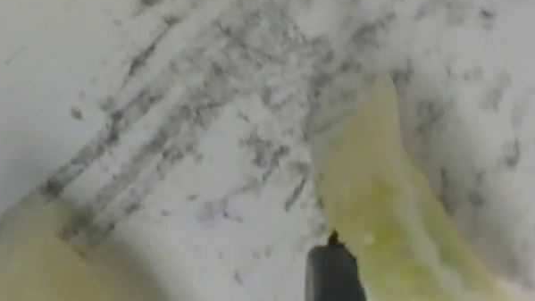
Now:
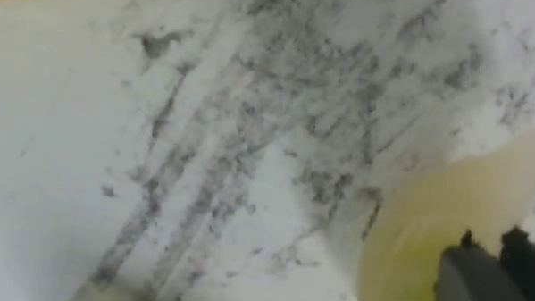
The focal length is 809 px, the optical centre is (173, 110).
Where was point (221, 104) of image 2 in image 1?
[195, 59]
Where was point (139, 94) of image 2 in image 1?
[127, 33]
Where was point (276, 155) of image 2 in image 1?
[231, 115]
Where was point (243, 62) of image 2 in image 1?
[222, 28]
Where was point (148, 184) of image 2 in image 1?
[114, 115]
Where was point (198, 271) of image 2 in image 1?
[137, 204]
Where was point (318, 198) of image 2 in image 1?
[257, 161]
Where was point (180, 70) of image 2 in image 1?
[167, 21]
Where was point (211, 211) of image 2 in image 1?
[162, 152]
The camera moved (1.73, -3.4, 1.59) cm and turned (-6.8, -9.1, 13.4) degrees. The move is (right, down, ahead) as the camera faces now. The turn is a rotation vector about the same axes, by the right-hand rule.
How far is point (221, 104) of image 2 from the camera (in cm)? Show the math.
Same point in image 1: (195, 59)
Lens distortion: small
With the camera's turn undone = (195, 59) rotated by (6.8, 9.1, -13.4) degrees = (301, -59)
Shift in y = -59 - 104 = -163 px
Pixels from centre = -59 - 110 = -169 px
Depth = (focal length · move down - pixels from centre · move ahead) / shift = (809 · (-3.4) - (-169) · 1.59) / (-163) = (-2750.6 - (-268.71)) / (-163) = -2481.89 / (-163) = 15.2 cm
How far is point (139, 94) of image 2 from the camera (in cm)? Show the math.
Same point in image 1: (127, 33)
Lens distortion: small
With the camera's turn undone = (127, 33) rotated by (6.8, 9.1, -13.4) degrees = (227, -67)
Shift in y = -67 - 94 = -161 px
Pixels from centre = -67 - 110 = -177 px
Depth = (focal length · move down - pixels from centre · move ahead) / shift = (809 · (-3.4) - (-177) · 1.59) / (-161) = (-2750.6 - (-281.43)) / (-161) = -2469.17 / (-161) = 15.3 cm
